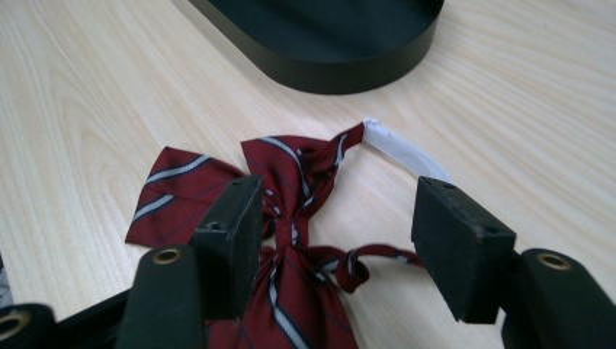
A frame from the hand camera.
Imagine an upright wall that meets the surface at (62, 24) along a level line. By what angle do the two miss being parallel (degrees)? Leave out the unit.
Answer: 90
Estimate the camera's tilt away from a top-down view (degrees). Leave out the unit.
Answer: 29
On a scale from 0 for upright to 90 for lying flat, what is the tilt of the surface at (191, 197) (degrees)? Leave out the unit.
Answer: 85
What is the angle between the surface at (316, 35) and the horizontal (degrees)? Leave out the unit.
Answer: 1
